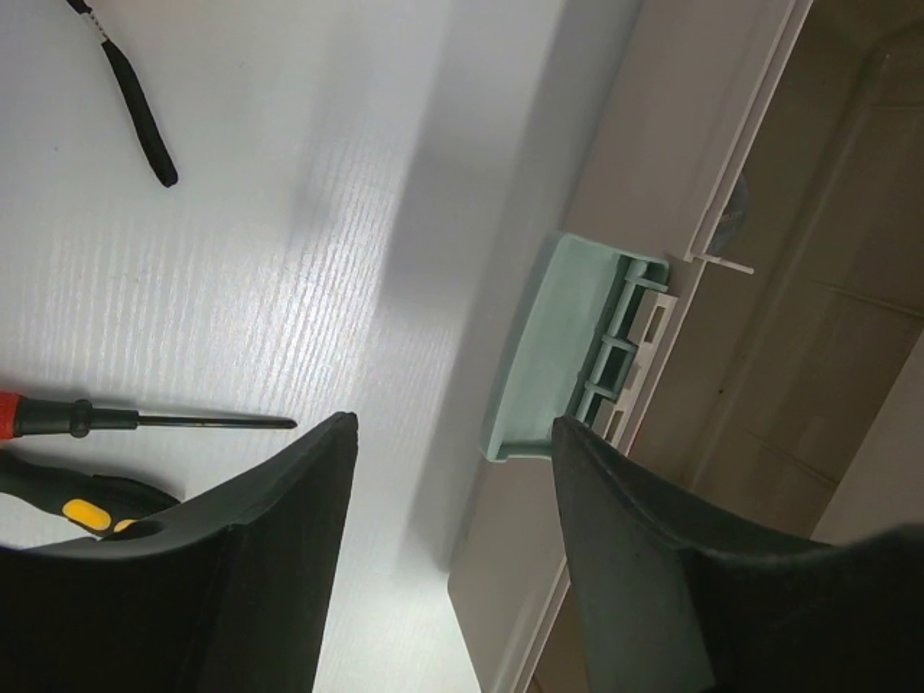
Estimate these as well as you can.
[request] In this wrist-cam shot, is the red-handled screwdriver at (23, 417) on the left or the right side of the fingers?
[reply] left
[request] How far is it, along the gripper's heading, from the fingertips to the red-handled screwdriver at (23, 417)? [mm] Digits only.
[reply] 42
